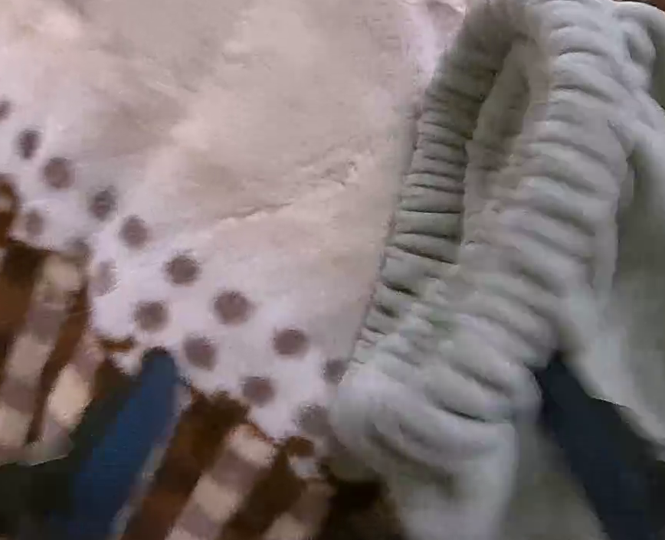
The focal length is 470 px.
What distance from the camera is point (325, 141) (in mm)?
142

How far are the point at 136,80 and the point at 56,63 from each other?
33 mm

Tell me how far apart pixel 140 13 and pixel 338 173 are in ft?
0.289

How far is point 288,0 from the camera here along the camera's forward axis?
13.7cm

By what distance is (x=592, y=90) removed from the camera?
0.080 meters

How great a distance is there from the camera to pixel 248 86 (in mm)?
139

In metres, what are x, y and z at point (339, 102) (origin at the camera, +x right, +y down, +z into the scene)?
(0.002, -0.053, 0.142)

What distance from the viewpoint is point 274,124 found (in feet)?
0.461

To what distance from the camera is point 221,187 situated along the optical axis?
0.140 m

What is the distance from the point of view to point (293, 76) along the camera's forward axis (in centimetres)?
14.0

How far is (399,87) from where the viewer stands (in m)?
0.141

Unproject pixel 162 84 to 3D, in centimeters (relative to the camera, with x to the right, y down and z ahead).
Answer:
(-5.5, -5.8, 13.5)

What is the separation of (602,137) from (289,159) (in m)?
0.092

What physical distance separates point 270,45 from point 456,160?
7.1cm

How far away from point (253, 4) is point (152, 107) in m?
0.048

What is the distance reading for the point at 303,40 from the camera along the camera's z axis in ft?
0.456

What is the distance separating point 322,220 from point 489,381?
7.6 cm

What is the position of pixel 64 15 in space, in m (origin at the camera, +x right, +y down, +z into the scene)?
(-0.099, -0.089, 0.130)
